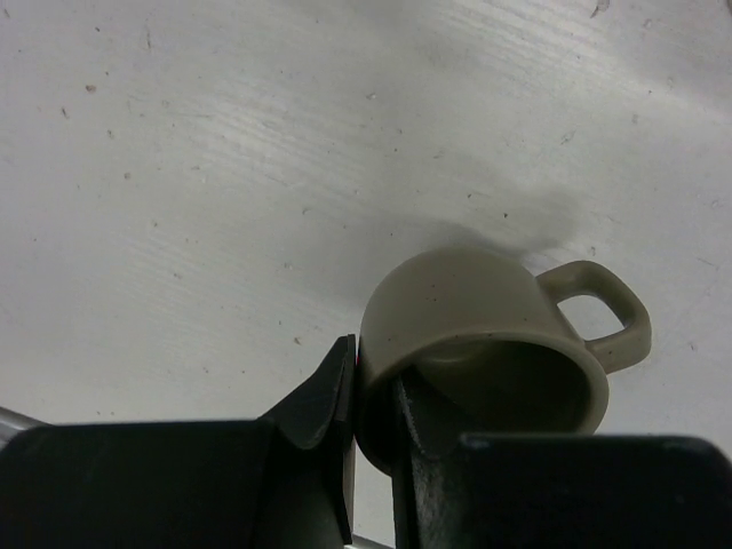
[request] Can you measure the spot at (373, 119) to the spot at (532, 251), in centimetres? Roughly is fine.
[reply] 7
[request] Can you measure the spot at (288, 277) to the spot at (432, 108), in centimetres? Roughly is fine.
[reply] 8
[request] Can you measure the spot at (477, 236) to the spot at (28, 407), in centimetres? Roughly is fine.
[reply] 26
[request] Compute the depth of the spot at (288, 277) in camera coordinates. Answer in centimetres. Roughly is fine.
[reply] 18
[request] Please determine whether the spot at (477, 236) is closer to the camera than the spot at (28, 407). (yes/no)
[reply] yes
